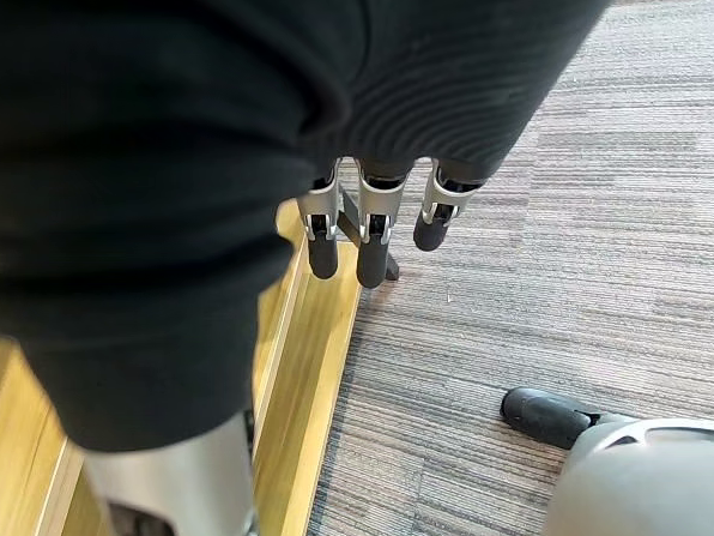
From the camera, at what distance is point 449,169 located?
0.371ft

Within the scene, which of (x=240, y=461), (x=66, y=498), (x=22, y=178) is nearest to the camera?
(x=22, y=178)

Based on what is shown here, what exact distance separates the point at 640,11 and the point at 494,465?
2.469 ft

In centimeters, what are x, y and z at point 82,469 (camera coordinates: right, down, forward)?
(-16.1, 11.8, 19.8)

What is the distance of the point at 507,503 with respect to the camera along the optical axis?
0.47 meters

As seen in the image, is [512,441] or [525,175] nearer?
[512,441]

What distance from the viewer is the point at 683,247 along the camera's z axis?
1.633 ft

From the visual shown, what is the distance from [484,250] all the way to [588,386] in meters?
0.24

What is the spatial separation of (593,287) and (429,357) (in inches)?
9.95

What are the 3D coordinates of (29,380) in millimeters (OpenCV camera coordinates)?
(-208, 72, 217)

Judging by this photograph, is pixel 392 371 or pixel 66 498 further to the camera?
pixel 392 371

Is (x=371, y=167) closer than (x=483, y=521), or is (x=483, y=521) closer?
(x=371, y=167)

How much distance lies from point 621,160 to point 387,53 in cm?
64.7

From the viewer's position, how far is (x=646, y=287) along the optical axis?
499 mm

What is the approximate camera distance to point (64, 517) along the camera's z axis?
0.625ft

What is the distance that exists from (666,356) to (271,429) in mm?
533

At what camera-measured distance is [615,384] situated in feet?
1.57

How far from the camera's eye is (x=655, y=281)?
1.632ft

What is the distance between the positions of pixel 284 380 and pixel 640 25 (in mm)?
791

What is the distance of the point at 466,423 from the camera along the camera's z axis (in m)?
0.52

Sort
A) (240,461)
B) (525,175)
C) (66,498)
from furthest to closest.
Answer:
(525,175)
(66,498)
(240,461)

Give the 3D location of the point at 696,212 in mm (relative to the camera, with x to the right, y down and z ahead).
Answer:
(464, -75, 504)

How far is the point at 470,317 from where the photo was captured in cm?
56.0
